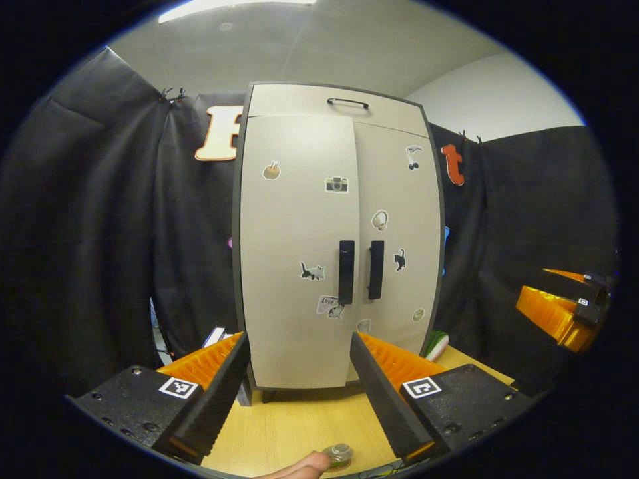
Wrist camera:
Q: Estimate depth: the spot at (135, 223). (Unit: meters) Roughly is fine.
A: 0.51 meters
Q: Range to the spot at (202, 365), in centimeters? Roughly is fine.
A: 9 centimeters
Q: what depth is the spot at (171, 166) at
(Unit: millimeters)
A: 641 millimeters
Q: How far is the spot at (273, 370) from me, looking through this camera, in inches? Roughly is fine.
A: 16 inches
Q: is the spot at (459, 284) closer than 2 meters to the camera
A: Yes
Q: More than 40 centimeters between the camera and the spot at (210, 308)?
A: Yes
